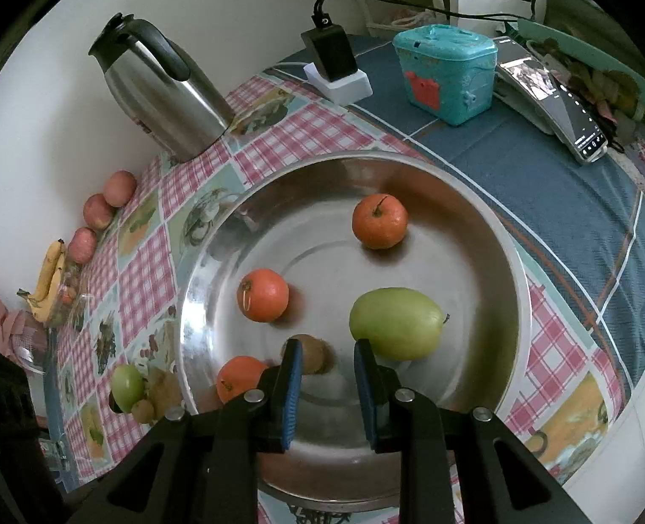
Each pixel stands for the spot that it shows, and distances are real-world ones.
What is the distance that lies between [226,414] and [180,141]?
37.8 centimetres

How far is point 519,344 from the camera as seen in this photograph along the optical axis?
0.306 feet

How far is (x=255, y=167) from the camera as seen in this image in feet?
0.86

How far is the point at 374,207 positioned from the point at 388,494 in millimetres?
164

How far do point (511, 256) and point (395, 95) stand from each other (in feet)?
0.75

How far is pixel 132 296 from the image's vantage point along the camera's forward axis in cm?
26.6

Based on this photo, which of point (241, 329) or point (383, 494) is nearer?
point (383, 494)

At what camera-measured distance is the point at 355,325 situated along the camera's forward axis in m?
0.13

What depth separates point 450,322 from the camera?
138 millimetres

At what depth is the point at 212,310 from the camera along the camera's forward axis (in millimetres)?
192

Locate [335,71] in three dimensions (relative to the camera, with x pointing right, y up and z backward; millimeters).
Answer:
(14, 212, -231)

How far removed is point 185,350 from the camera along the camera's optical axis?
0.17 meters

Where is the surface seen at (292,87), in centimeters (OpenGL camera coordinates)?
(-4.6, 26.2, -32.3)

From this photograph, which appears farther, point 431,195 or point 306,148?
point 306,148

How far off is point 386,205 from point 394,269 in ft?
0.14

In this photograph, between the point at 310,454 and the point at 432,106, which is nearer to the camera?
the point at 310,454

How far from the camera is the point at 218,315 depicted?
19.3cm

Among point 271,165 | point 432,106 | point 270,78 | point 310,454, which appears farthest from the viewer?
point 270,78

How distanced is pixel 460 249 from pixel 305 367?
0.12m

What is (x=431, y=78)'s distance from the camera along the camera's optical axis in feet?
0.55

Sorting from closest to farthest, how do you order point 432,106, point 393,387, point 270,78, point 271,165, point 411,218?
point 393,387, point 411,218, point 432,106, point 271,165, point 270,78

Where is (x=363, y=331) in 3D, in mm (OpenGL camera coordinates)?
(21, -35, -127)

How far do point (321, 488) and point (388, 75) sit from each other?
1.359 ft
